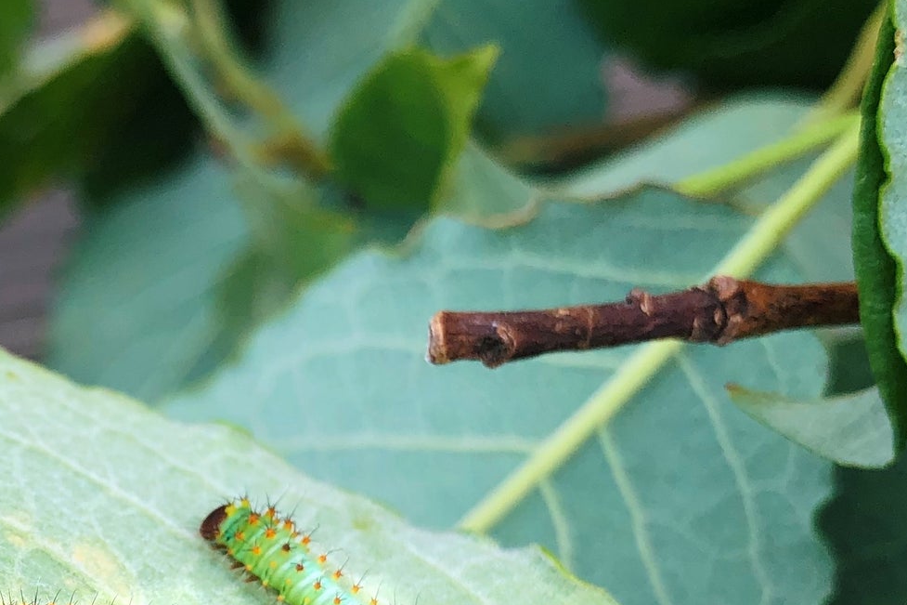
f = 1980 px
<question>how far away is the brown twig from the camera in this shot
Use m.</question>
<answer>Approx. 0.097 m.</answer>
